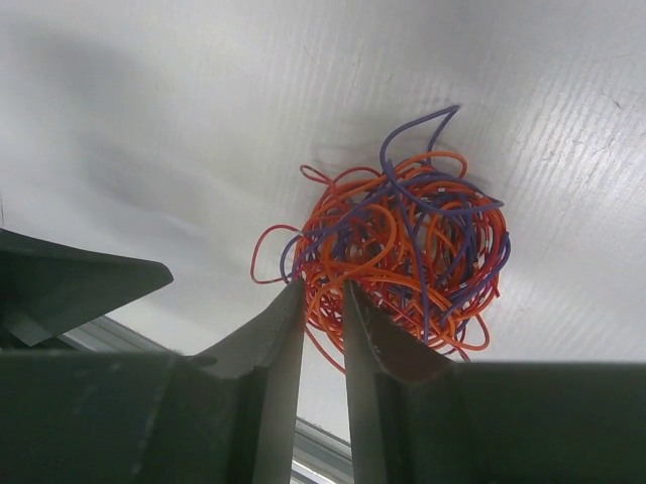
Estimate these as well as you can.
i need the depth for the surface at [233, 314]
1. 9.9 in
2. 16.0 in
1. 9.9 in
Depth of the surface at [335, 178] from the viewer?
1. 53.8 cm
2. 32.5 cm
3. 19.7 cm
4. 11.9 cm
3. 19.7 cm
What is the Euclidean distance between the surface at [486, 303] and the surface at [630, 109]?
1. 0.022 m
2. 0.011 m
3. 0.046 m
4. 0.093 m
4. 0.093 m
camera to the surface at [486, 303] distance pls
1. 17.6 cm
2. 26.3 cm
1. 17.6 cm
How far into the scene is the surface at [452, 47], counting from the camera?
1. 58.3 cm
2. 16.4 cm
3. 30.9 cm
2. 16.4 cm
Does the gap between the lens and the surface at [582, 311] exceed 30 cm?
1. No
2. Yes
1. No
